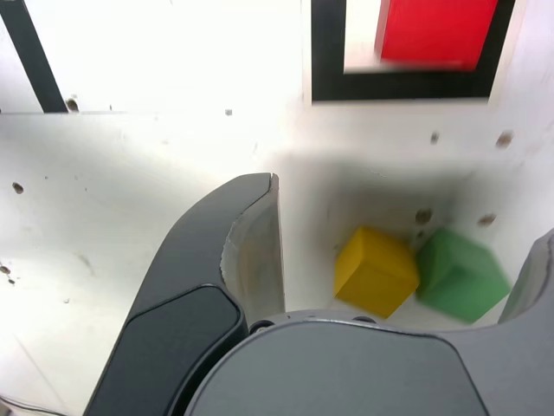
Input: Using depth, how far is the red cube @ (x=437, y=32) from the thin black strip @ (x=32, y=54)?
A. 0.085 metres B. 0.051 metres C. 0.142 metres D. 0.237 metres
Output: D
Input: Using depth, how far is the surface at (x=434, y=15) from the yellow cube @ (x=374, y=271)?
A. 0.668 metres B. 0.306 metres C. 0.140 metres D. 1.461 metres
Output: C
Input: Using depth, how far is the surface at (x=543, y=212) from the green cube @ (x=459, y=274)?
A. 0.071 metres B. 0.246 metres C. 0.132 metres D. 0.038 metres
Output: A
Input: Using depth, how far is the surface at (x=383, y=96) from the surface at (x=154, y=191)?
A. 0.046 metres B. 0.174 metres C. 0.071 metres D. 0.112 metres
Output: B
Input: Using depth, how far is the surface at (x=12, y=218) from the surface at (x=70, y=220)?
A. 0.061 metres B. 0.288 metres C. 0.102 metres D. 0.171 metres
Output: A
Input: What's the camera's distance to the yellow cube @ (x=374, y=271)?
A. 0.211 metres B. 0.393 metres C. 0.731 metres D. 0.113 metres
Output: A
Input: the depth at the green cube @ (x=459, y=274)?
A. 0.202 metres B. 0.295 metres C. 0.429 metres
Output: A
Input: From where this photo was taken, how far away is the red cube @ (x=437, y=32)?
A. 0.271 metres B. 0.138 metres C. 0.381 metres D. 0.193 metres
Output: B
